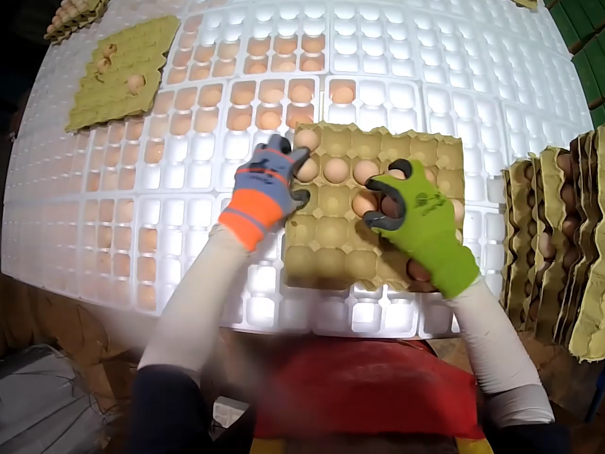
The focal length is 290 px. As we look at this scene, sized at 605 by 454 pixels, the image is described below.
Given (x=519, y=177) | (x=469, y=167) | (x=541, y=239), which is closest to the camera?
(x=541, y=239)

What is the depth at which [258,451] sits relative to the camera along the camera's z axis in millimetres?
176

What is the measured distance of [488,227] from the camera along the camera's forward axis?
51.3 centimetres

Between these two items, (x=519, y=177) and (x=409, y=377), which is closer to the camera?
(x=409, y=377)

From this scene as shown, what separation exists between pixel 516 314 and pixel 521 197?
20.2 cm

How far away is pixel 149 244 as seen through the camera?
1.698ft

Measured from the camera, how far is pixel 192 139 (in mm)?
520

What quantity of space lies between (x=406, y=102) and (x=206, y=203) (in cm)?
42.1

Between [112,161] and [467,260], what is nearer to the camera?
[467,260]

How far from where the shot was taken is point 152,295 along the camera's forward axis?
52.7cm

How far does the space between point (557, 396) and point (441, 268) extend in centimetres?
178.4

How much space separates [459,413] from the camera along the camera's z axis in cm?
19.4

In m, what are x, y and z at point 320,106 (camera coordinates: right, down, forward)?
(0.033, -0.225, 0.507)

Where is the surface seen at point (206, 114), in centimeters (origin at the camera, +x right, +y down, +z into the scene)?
(-19.2, -22.6, 52.5)

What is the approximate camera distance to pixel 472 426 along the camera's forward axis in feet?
0.574

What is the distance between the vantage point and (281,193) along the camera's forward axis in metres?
0.372

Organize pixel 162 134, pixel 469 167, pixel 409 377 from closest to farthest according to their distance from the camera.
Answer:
1. pixel 409 377
2. pixel 469 167
3. pixel 162 134

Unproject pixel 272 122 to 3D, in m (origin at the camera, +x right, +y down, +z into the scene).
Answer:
(-0.058, -0.203, 0.536)

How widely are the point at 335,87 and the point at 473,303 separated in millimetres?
472

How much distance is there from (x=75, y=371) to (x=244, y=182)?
212.1cm

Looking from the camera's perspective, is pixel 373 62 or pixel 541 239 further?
pixel 373 62

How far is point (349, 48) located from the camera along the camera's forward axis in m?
0.510

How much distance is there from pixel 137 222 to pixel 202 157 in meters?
0.190
